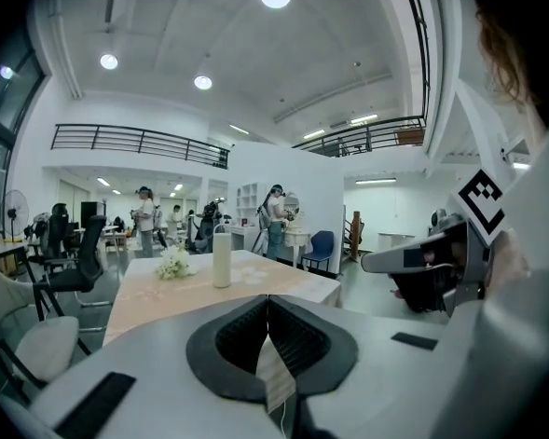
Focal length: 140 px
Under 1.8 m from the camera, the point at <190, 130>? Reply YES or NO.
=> NO.
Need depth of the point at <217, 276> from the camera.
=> 0.42 m.
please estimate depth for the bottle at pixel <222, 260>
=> 0.42 m.
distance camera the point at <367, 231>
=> 4.24 m.
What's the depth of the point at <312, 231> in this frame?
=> 2.60 m.
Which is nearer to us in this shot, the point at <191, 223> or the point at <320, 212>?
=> The point at <320, 212>.
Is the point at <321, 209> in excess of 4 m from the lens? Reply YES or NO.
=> NO.
